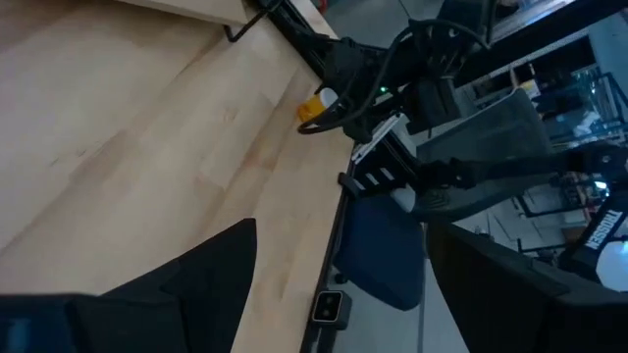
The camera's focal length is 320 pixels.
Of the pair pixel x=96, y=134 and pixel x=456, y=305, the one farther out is pixel x=96, y=134.
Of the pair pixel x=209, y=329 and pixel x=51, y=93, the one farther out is pixel x=51, y=93.
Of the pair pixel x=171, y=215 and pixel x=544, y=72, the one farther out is pixel x=544, y=72.
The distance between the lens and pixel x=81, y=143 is 31cm.
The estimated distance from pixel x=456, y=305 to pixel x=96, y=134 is 36cm.
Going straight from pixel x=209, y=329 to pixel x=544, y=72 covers 589cm.
